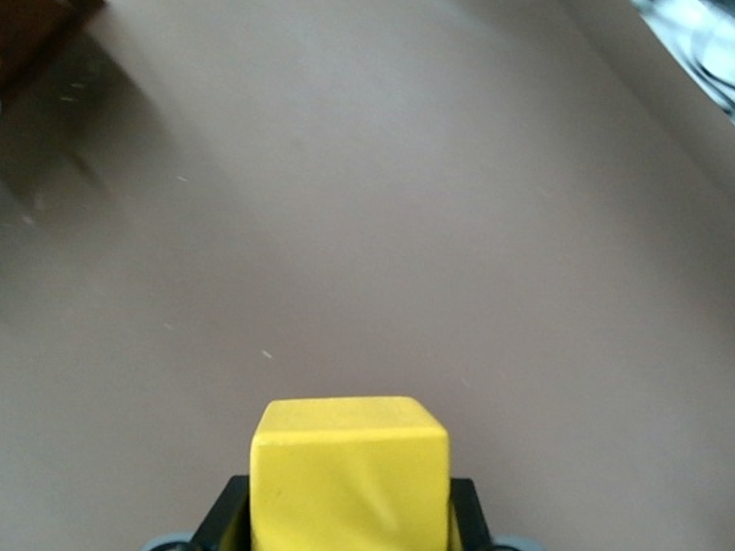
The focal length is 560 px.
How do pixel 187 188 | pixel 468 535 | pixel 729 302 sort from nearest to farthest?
pixel 468 535
pixel 729 302
pixel 187 188

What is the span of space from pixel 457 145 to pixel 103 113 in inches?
13.67

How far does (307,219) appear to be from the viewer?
1.762 ft

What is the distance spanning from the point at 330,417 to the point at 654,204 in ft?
1.444

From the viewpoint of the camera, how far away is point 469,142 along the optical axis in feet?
1.689

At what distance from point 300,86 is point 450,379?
310 millimetres

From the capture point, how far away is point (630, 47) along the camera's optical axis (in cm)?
49.3

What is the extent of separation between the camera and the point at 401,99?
0.524m

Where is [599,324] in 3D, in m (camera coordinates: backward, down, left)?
(-0.498, 0.045, -0.212)

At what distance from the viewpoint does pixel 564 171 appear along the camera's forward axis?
50.2cm

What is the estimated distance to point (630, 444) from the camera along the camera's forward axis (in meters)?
0.495

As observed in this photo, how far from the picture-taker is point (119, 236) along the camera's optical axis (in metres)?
0.565

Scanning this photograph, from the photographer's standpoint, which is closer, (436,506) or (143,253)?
(436,506)

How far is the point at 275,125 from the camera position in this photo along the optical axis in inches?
21.29

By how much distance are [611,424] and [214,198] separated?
1.409 ft

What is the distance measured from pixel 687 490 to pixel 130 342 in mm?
550

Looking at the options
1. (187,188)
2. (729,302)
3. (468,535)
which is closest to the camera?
(468,535)

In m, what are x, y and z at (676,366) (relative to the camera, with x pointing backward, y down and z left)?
(-0.489, 0.082, -0.280)

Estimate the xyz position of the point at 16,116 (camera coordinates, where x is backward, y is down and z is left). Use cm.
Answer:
(-57.9, -15.8, 34.9)

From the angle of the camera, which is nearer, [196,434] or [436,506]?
[436,506]

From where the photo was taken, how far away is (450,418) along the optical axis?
51.8 cm

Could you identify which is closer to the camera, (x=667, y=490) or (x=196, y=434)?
(x=667, y=490)

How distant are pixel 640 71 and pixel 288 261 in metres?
0.361
